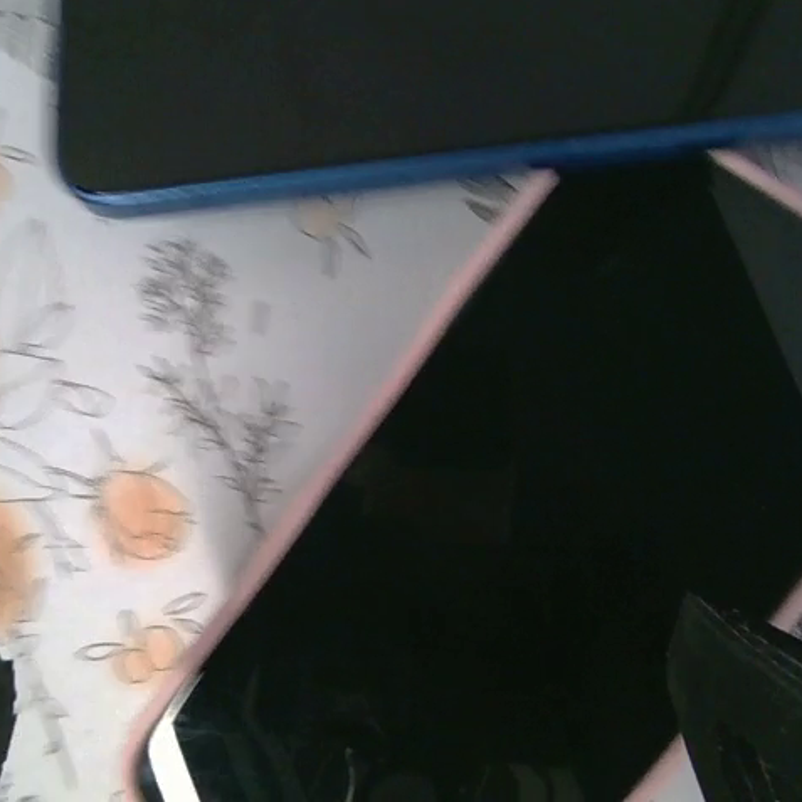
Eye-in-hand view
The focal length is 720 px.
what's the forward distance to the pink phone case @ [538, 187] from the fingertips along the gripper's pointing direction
5.1cm

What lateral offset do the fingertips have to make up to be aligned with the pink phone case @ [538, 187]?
right 2.9cm

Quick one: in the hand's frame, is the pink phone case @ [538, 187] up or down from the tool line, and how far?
up 5.3cm

